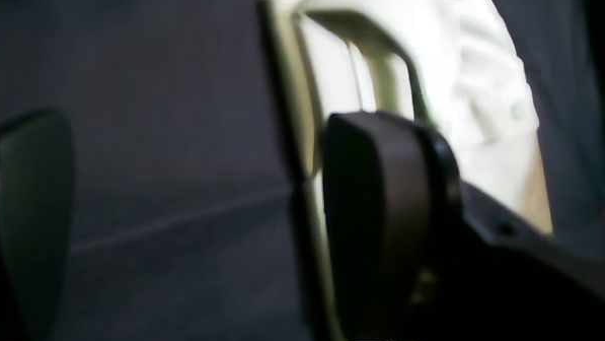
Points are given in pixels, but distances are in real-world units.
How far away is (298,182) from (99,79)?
10.7 centimetres

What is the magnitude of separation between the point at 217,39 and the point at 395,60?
11.2 cm

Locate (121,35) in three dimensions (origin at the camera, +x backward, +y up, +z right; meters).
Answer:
(-0.205, 0.052, -0.070)

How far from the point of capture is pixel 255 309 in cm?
23.3

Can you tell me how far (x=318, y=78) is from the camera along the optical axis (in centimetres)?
26.9

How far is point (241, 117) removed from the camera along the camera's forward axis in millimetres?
244

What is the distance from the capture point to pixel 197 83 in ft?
0.75

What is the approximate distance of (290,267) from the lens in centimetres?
25.1

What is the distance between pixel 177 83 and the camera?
0.725ft

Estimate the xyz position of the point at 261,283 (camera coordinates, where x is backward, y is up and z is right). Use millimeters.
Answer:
(-238, -49, -18)

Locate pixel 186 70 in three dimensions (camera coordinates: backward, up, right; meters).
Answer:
(-0.226, 0.042, -0.049)

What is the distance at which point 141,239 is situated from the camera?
198 mm

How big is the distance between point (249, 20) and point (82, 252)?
135mm

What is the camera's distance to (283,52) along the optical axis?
10.54 inches

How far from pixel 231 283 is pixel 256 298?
0.60 inches

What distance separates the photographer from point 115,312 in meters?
0.19

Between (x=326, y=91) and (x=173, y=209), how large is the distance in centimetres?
10.1
